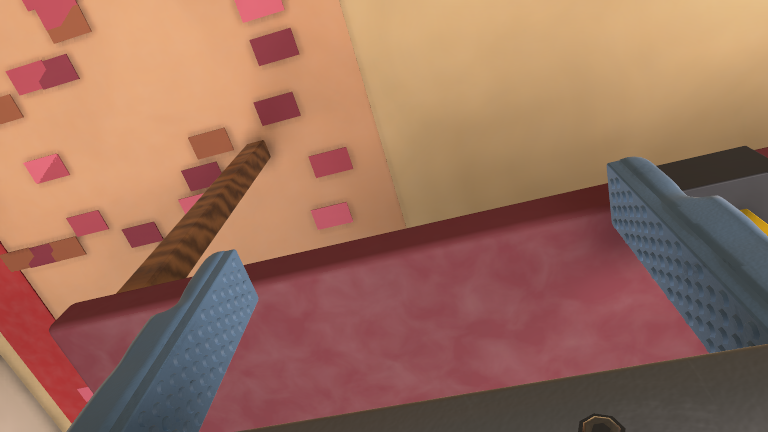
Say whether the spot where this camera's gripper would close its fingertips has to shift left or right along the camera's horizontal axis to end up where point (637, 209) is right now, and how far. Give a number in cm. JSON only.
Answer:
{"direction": "right", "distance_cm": 5.0}

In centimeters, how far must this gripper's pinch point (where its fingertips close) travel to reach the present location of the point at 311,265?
44.6

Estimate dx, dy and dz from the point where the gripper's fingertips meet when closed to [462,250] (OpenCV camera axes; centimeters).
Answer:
(7.6, 3.2, 39.8)

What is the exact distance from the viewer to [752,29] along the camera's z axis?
1.10 m

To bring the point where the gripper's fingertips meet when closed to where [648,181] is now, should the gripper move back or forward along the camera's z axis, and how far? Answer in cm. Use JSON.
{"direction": "back", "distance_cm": 3.0}

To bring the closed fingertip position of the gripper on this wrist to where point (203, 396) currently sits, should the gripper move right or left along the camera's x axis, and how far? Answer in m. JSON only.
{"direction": "left", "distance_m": 0.054}

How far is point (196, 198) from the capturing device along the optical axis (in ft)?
4.38

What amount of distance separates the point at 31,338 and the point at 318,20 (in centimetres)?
134.8

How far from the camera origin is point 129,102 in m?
1.23

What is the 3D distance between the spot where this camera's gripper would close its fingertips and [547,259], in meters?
0.43

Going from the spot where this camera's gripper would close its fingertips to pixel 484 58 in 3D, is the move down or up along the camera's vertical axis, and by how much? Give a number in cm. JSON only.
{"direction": "up", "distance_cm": 36.5}

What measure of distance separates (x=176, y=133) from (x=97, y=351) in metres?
0.74

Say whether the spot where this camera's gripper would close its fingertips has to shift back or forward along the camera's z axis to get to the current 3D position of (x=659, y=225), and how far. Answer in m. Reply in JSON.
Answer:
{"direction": "back", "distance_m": 0.044}

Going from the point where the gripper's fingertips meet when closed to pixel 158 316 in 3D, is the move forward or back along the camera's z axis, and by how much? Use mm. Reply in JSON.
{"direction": "back", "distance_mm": 22}

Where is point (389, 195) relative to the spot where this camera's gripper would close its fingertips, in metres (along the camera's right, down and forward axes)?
(0.004, -0.059, 1.161)

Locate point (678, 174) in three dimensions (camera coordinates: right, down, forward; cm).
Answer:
(27.4, -3.9, 46.9)

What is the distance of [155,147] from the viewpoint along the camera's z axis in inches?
50.49

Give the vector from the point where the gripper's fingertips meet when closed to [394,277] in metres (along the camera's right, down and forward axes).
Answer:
(0.002, 0.063, 0.419)

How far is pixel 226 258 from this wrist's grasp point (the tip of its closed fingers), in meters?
0.06

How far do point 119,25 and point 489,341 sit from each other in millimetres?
1082
